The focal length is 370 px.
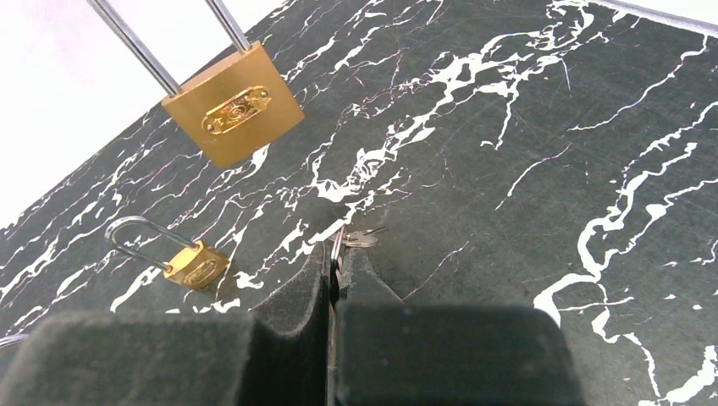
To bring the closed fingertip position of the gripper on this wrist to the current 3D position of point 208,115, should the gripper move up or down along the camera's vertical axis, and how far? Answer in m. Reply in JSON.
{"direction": "up", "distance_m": 0.063}

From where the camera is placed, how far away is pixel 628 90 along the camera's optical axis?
0.20 meters

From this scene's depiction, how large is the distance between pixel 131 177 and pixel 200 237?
130 millimetres

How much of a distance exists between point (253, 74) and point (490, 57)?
15.8 cm

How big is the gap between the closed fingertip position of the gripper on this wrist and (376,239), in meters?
0.06

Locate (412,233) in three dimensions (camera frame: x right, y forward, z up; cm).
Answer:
(2.9, 20.2, -1.5)

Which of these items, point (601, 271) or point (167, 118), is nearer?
point (601, 271)

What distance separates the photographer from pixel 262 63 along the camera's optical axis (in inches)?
7.07

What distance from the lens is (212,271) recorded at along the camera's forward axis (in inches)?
9.14

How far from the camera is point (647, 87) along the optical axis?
19.3 centimetres

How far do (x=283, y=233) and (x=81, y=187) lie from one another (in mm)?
263

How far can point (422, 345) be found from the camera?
32mm

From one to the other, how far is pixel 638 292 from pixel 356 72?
0.754 feet

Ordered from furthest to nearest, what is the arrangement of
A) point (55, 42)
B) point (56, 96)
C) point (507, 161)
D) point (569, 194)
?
1. point (56, 96)
2. point (55, 42)
3. point (507, 161)
4. point (569, 194)

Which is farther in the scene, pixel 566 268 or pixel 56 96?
pixel 56 96

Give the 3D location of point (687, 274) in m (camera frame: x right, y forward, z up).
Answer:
(0.133, 0.147, -0.027)

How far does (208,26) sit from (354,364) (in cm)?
47.0

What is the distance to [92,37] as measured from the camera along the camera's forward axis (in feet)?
1.20

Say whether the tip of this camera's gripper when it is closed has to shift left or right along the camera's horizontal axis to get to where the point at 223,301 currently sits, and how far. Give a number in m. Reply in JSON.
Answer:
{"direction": "left", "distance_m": 0.076}

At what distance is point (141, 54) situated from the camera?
158 mm

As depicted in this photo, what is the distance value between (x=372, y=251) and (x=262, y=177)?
111 mm

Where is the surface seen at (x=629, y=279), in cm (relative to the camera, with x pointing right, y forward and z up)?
(11.4, 15.3, -3.1)

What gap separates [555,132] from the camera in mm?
200

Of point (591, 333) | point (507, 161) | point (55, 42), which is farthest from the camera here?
point (55, 42)

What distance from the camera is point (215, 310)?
0.23 metres

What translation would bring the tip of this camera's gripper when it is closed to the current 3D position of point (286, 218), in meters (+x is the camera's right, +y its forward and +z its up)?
(-0.040, 0.091, 0.010)

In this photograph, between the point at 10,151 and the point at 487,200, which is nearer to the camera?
the point at 487,200
